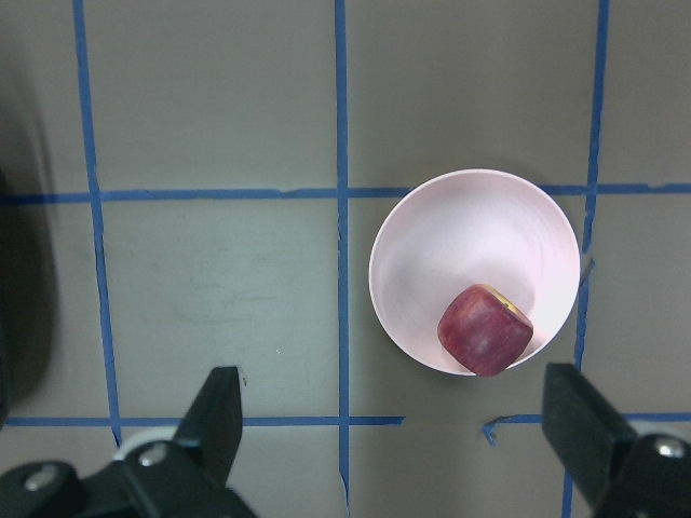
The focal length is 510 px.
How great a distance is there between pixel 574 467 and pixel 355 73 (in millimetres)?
408

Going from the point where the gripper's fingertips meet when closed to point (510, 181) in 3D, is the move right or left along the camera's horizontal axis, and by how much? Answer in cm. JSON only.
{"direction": "right", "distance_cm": 12.9}

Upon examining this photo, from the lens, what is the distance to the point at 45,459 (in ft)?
1.739

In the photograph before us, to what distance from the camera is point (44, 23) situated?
455mm

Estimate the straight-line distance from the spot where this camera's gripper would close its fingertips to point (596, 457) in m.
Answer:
0.063

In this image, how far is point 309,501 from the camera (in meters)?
0.538

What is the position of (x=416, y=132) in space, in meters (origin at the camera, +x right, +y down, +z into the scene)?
(0.058, -0.117, 0.473)

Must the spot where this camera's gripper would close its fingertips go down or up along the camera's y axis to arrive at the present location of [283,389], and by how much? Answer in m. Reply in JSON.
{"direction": "down", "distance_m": 0.096}

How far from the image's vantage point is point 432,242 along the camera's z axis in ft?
1.597

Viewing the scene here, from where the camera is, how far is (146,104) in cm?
46.8

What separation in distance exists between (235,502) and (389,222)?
15.55 inches

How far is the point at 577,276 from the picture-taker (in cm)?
46.7

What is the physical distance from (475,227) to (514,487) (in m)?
0.283

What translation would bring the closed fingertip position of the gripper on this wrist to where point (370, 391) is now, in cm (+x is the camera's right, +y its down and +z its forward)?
(0.5, 9.9, 35.8)

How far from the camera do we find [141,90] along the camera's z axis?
466mm

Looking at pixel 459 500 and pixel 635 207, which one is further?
pixel 459 500

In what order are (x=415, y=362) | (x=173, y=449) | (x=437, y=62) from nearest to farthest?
(x=173, y=449) → (x=437, y=62) → (x=415, y=362)

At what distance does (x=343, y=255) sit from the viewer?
1.617 ft

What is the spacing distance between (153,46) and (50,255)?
8.81 inches

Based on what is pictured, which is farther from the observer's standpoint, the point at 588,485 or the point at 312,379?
the point at 312,379

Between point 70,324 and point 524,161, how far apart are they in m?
0.472

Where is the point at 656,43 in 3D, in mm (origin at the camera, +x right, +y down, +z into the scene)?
(277, -196, 460)

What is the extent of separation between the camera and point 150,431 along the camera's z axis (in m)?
0.524

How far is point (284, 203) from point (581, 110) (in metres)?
0.291

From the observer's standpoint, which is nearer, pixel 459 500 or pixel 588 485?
pixel 588 485

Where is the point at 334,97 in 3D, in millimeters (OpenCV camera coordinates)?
(-19, -148, 467)

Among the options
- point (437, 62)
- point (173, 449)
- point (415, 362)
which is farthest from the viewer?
point (415, 362)
